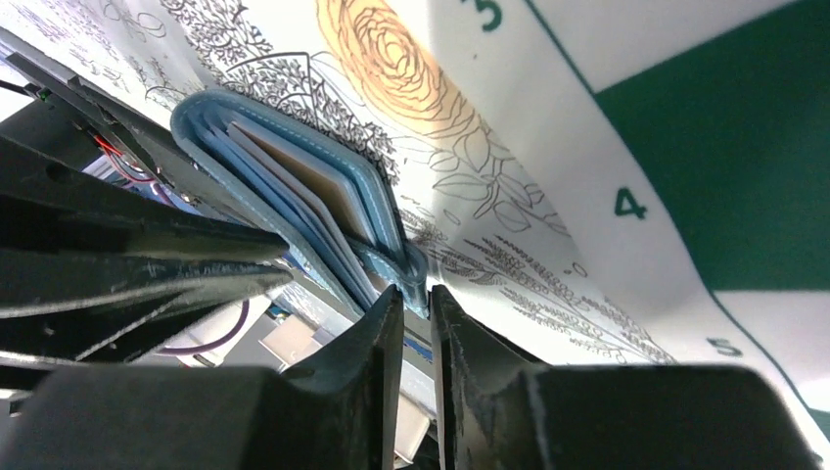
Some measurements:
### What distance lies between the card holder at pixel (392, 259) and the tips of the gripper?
16 mm

